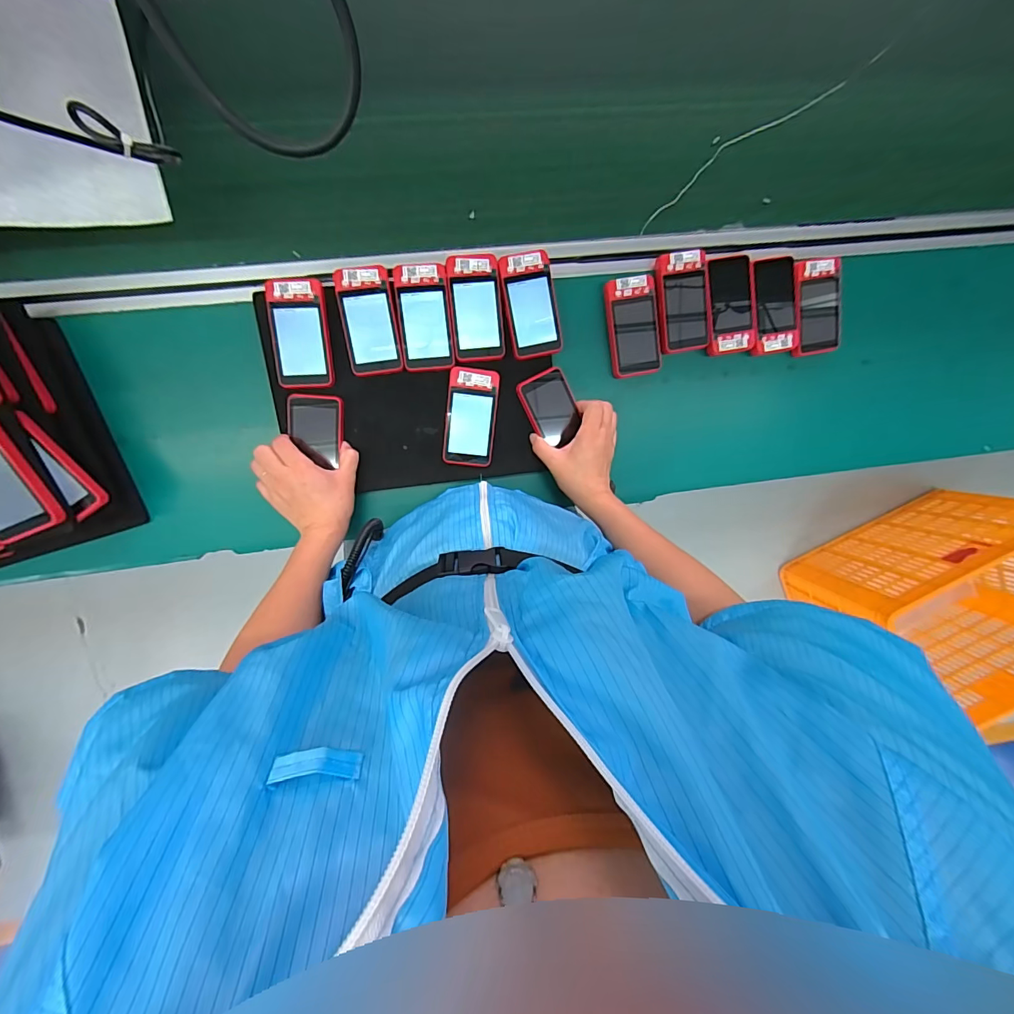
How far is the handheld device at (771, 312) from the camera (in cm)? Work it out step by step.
Edges: (775, 257), (774, 354)
Real span ≈ 12.9 cm
Span in pixels = √((775 − 774)² + (354 − 257)²) = 97 px
Focal length ≈ 450 px
Distance = focal length × real span / span in pixels = 450 × 12.9 / 97 = 59.8 cm
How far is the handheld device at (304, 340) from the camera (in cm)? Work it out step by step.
Edges: (292, 279), (306, 388)
Real span ≈ 12.9 cm
Span in pixels = √((306 − 292)² + (388 − 279)²) = 110 px
Distance = focal length × real span / span in pixels = 450 × 12.9 / 110 = 52.8 cm
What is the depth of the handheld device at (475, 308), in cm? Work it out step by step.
Edges: (470, 254), (482, 361)
Real span ≈ 13.1 cm
Span in pixels = √((482 − 470)² + (361 − 254)²) = 108 px
Distance = focal length × real span / span in pixels = 450 × 13.1 / 108 = 54.6 cm
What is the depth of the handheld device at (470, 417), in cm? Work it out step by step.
Edges: (477, 368), (466, 466)
Real span ≈ 12.5 cm
Span in pixels = √((477 − 466)² + (466 − 368)²) = 99 px
Distance = focal length × real span / span in pixels = 450 × 12.5 / 99 = 56.8 cm
